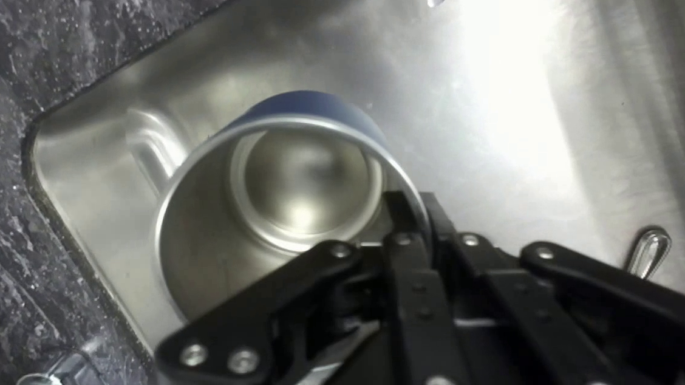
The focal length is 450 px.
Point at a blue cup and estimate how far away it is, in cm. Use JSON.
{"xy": [292, 190], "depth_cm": 22.2}
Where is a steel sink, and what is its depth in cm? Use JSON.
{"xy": [492, 190], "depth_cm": 36.6}
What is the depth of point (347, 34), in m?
0.35
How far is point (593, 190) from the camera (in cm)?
35.3
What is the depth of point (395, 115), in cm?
36.2
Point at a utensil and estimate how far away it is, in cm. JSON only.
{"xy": [649, 251], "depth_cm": 35.7}
